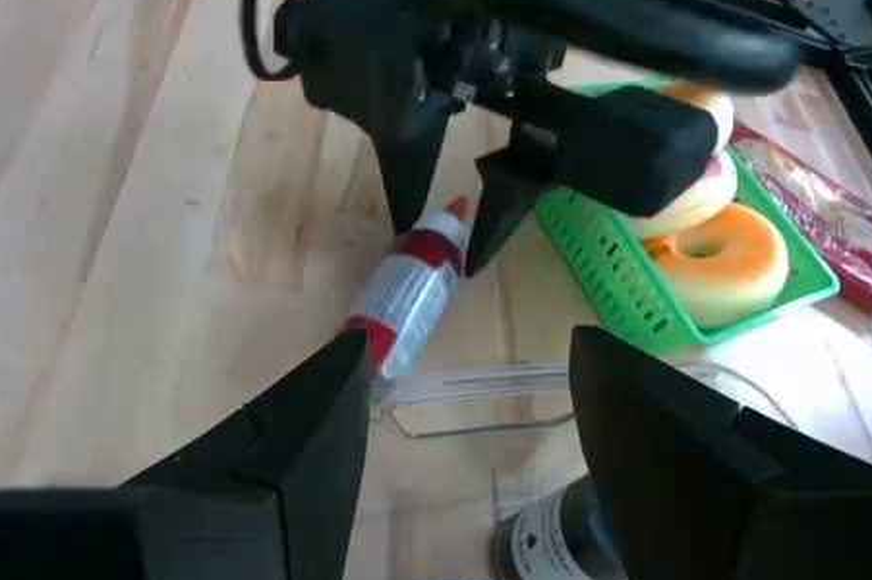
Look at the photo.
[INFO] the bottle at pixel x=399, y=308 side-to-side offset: left: 2.1 cm
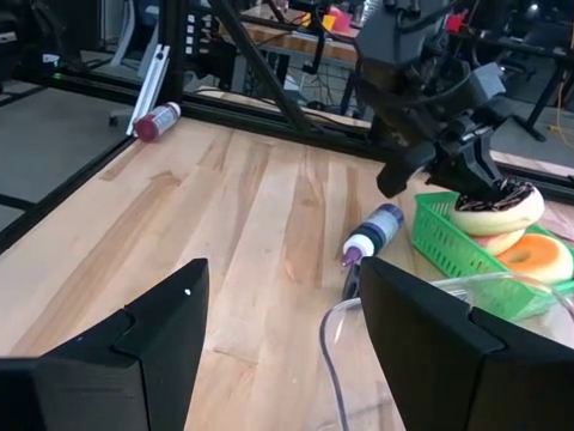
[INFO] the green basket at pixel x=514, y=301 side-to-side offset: right: 20.3 cm
